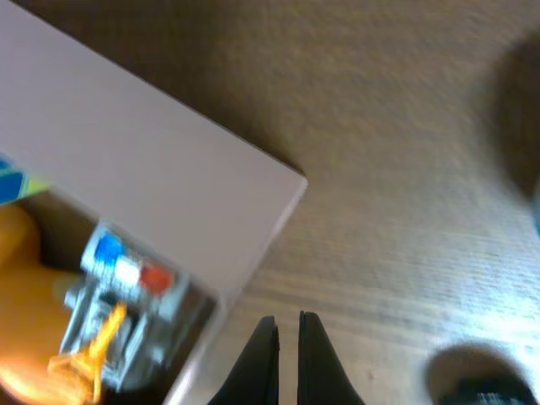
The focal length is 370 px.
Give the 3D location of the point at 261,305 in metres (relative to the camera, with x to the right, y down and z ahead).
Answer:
(-0.005, 0.059, 0.209)

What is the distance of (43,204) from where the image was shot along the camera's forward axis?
227 millimetres

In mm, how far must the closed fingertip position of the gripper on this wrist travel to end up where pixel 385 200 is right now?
100

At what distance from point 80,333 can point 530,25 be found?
0.223 meters

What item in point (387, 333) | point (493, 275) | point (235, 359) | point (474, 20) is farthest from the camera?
point (235, 359)

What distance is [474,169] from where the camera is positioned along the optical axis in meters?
0.157

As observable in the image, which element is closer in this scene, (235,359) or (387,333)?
(387,333)

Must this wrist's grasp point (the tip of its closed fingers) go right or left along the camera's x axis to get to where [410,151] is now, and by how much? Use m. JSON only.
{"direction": "right", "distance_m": 0.061}

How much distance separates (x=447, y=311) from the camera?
18.1cm

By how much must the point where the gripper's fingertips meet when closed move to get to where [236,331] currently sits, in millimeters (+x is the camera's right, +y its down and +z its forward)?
(-22, 43, 125)

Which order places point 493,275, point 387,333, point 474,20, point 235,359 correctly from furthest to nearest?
1. point 235,359
2. point 387,333
3. point 493,275
4. point 474,20

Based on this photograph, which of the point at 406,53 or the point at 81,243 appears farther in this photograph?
the point at 81,243

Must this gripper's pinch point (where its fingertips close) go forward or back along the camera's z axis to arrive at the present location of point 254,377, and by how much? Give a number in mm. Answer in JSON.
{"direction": "back", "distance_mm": 31}

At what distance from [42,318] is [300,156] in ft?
0.506

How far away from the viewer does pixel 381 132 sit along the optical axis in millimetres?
163

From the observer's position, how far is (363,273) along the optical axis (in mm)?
186

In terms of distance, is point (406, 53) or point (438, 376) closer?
point (406, 53)

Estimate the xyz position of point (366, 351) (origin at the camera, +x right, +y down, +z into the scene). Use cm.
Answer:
(5.3, 8.2, 20.0)

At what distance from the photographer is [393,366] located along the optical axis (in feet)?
0.653

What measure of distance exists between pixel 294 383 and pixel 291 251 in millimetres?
90

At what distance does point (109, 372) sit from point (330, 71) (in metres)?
0.168

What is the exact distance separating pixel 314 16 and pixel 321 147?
57 millimetres

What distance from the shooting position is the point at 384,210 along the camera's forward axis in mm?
173

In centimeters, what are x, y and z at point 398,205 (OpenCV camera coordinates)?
(6.1, 0.1, 17.1)

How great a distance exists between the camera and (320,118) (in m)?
0.168

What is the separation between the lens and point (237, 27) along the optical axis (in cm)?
16.5

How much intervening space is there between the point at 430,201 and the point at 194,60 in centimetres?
13.0
